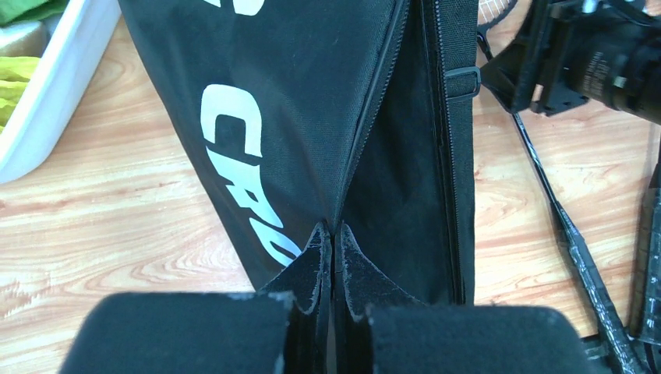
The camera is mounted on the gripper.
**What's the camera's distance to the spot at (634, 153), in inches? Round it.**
16 inches.

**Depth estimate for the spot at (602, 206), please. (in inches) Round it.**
16 inches.

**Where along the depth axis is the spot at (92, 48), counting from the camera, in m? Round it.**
0.31 meters.

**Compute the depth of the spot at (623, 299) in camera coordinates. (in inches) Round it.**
15 inches.

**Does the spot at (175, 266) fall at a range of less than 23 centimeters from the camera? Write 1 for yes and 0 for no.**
0

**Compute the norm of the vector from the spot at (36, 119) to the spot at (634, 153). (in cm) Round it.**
62 centimeters.

